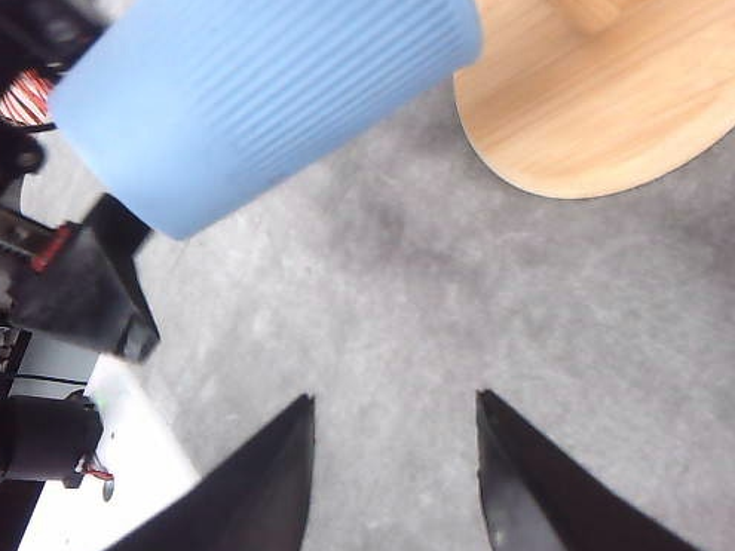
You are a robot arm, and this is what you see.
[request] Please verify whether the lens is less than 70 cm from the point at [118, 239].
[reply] yes
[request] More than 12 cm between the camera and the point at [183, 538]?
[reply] no
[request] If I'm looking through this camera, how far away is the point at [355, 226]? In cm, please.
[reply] Estimated at 36.3 cm.
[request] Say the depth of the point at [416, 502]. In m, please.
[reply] The point at [416, 502] sits about 0.293 m away.
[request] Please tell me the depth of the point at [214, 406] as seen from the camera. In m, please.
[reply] 0.423 m, roughly.
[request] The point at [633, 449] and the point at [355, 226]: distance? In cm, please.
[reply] approx 18.6 cm
